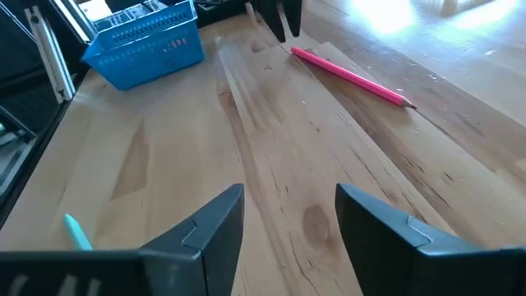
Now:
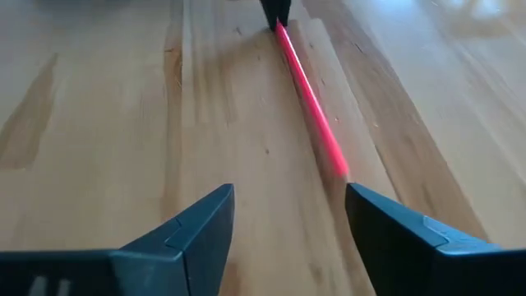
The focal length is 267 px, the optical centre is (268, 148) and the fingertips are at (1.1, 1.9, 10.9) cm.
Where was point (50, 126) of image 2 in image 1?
[151, 159]
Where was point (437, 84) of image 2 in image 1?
[443, 51]
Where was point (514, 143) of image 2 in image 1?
out of view
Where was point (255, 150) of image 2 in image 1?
[308, 132]
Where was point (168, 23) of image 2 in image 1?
[215, 79]
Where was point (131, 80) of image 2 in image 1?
[200, 118]
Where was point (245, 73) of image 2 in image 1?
[282, 90]
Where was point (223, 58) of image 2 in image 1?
[262, 86]
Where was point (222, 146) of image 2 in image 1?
[281, 138]
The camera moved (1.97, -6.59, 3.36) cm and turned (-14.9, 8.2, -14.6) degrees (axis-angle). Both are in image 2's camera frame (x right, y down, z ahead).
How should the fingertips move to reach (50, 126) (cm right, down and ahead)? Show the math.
Match in image 1: (151, 159)
Lens distortion: small
With the camera's turn undone = (151, 159) rotated by (14.9, -8.2, 14.6) degrees = (107, 48)
Disparity in y = 48 - 126 = -78 px
Pixels from centre = 48 - 148 = -100 px
Depth = (focal length * move down - pixels from centre * move ahead) / disparity = (267 * (-6.59) - (-100) * 3.36) / (-78) = (-1759.53 - (-336)) / (-78) = -1423.53 / (-78) = 18.3 cm
Right of the camera = (x - centre x) * depth / focal length = (50 - 268) * 18.3 / 267 = -14.9 cm
Down from the camera = (y - centre y) * depth / focal length = (126 - 148) * 18.3 / 267 = -1.5 cm
From the fingertips = (right, down, depth) - fingertips = (-14.9, -1.5, 18.3) - (1.1, 1.9, 10.9) = (-16.0, -3.4, 7.4) cm
Between the fingers? no
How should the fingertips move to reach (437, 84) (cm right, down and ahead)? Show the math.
Match in image 1: (443, 51)
Lens distortion: small
With the camera's turn undone = (443, 51) rotated by (14.9, -8.2, 14.6) degrees = (436, 23)
Disparity in y = 23 - 84 = -61 px
Pixels from centre = 23 - 148 = -125 px
Depth = (focal length * move down - pixels from centre * move ahead) / disparity = (267 * (-6.59) - (-125) * 3.36) / (-61) = (-1759.53 - (-420)) / (-61) = -1339.53 / (-61) = 22.0 cm
Right of the camera ≈ 14.1 cm
Down from the camera ≈ -5.3 cm
From the fingertips = (right, down, depth) - fingertips = (14.1, -5.3, 22.0) - (1.1, 1.9, 10.9) = (13.0, -7.2, 11.1) cm
Between the fingers? no
